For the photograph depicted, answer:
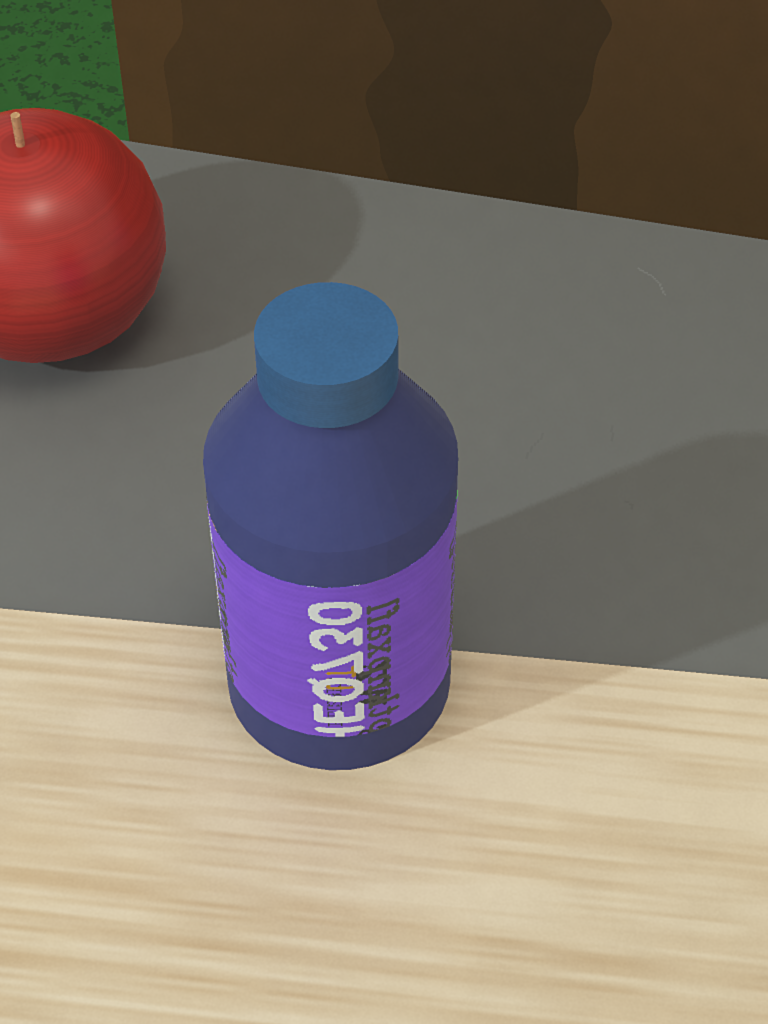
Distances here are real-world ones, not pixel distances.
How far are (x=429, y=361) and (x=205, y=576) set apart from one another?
0.100m

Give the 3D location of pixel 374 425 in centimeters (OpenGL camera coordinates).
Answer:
(-0.2, 1.8, -42.7)

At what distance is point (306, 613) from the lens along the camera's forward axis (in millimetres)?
450

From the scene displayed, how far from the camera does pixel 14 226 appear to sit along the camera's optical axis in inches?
21.32

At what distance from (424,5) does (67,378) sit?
12.94 inches

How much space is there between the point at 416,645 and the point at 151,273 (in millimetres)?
156

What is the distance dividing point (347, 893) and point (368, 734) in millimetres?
38

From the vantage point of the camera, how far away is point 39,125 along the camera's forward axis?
55.8cm

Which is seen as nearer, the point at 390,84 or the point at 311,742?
the point at 311,742

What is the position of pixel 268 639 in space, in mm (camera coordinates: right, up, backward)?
(-26, -29, -464)

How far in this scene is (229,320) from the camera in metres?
0.602

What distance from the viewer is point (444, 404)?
0.580m

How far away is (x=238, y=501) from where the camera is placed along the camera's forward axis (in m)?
0.437

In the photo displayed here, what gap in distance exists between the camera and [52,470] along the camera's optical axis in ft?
1.854

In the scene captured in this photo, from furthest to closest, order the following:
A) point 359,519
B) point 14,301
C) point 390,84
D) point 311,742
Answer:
point 390,84 → point 14,301 → point 311,742 → point 359,519

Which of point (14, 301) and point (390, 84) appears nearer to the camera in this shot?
point (14, 301)

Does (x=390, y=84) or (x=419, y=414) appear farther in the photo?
(x=390, y=84)

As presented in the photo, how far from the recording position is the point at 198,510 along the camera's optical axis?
1.823 feet

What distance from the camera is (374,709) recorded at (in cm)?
48.1

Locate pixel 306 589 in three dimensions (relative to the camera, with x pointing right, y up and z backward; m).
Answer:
(-0.017, -0.017, -0.443)

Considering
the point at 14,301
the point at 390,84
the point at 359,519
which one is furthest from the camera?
the point at 390,84

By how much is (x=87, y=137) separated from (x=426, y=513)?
0.600 ft

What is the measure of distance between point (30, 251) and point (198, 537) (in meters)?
0.089
